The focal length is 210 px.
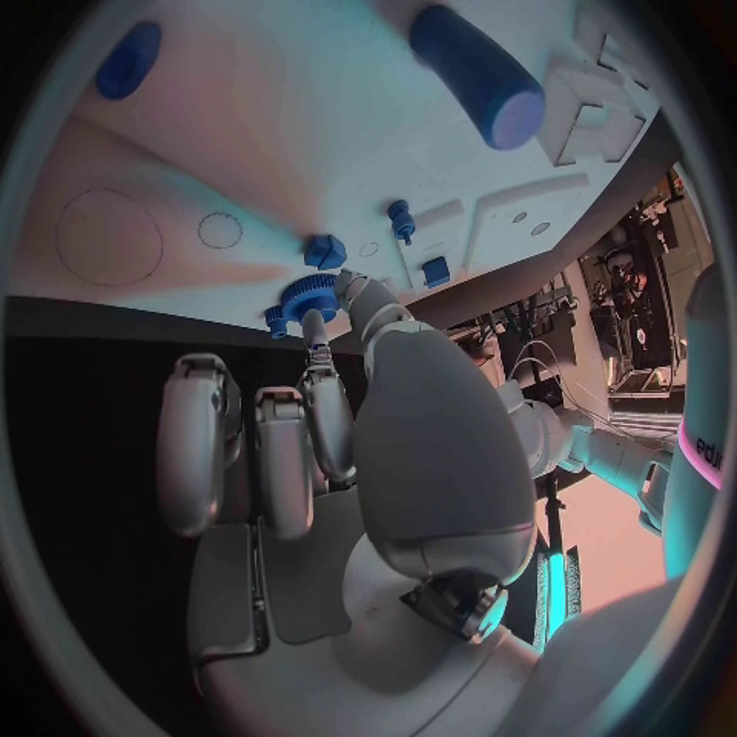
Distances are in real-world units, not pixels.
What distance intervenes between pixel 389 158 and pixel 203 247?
105 millimetres

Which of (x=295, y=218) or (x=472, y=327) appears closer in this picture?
(x=295, y=218)

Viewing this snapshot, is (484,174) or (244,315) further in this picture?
(244,315)

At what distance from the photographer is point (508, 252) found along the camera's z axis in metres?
0.190

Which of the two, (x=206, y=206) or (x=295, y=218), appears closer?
(x=206, y=206)

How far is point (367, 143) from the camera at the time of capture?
0.063 m

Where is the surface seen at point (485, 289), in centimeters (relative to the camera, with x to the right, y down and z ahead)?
(23.0, -12.0, 33.9)

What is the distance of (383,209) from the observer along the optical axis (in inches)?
4.36

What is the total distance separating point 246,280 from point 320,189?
8.3 cm

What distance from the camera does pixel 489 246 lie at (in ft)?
0.546

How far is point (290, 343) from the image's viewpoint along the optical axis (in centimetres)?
31.5

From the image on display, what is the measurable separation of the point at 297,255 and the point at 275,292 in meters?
0.043

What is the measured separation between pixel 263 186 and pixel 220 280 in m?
0.077

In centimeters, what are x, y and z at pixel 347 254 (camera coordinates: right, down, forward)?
(-1.2, -6.8, 14.4)

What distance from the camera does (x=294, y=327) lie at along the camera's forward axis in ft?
0.818

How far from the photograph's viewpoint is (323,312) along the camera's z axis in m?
0.177

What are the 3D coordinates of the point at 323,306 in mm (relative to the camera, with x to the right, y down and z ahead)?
(-34, -42, 169)

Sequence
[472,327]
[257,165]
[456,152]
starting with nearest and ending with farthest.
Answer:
[257,165] < [456,152] < [472,327]

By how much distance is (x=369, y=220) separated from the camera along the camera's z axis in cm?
11.7

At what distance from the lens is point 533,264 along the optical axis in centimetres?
26.8

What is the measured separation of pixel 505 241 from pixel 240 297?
24.9 cm

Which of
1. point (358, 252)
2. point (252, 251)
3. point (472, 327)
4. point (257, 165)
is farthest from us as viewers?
point (472, 327)
